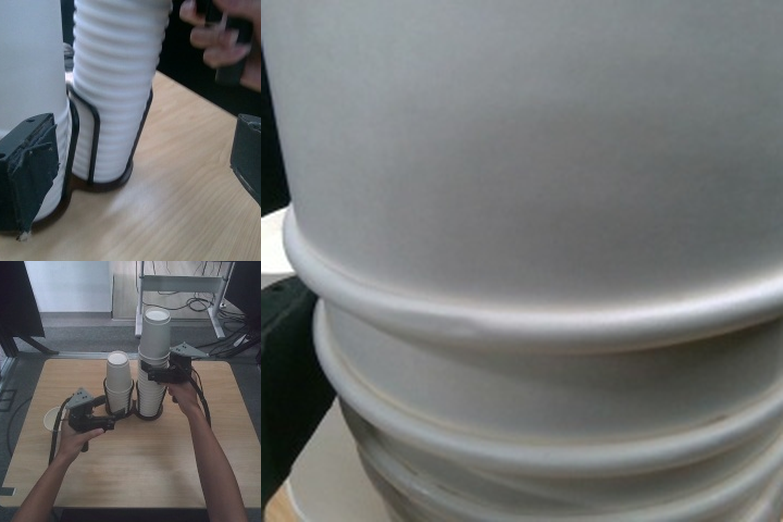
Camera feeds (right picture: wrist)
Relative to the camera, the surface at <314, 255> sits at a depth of 5.5 cm.
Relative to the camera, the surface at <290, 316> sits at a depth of 7.4 cm.
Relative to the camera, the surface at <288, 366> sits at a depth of 7.3 cm.
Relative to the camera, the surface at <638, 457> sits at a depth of 5.3 cm.
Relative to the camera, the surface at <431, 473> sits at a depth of 6.1 cm.
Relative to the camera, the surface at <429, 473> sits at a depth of 6.1 cm.
